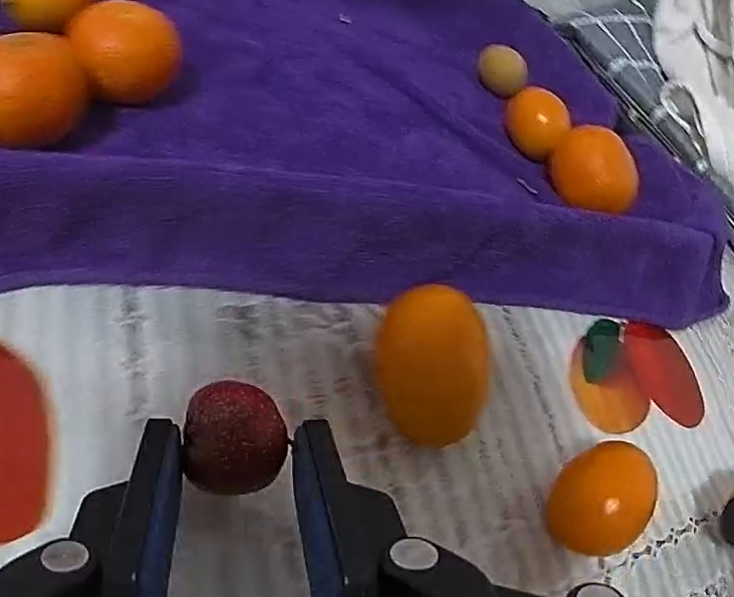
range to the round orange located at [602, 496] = 15.0cm
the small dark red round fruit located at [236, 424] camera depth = 11.6cm
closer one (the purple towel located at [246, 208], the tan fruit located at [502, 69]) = the purple towel
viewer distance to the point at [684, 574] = 17.4cm
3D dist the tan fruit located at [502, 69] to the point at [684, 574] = 24.4cm
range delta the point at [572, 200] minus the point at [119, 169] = 12.2cm
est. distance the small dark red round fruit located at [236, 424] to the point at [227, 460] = 0.7cm
